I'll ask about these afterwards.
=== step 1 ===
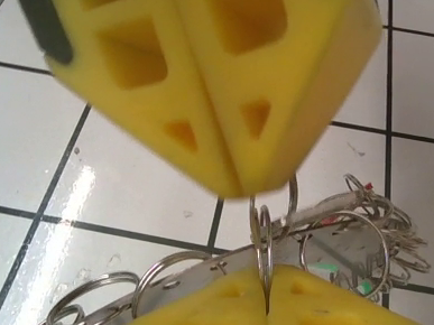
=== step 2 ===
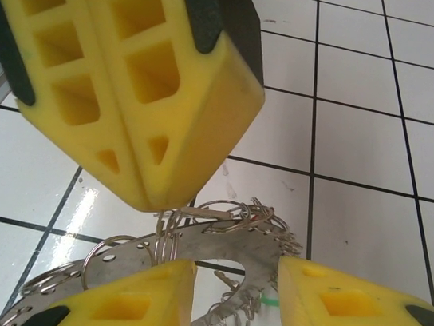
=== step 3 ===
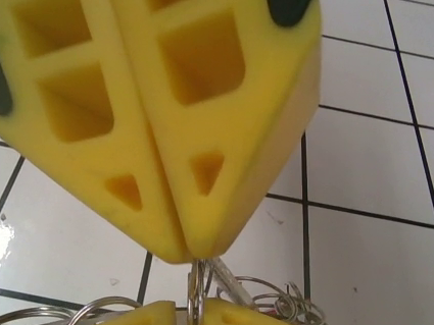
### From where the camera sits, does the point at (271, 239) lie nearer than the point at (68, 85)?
No

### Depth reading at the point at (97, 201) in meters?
0.06 m

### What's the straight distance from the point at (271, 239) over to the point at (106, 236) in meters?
0.11 m

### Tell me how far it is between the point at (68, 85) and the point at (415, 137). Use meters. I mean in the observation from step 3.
0.35 m

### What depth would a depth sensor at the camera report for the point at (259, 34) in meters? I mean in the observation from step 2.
0.09 m

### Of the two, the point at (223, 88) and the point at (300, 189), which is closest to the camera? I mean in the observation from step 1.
The point at (223, 88)

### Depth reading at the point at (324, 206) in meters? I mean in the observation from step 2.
0.27 m

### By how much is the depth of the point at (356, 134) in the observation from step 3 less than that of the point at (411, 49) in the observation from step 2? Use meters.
0.07 m

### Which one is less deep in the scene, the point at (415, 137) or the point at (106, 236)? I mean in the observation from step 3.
The point at (106, 236)

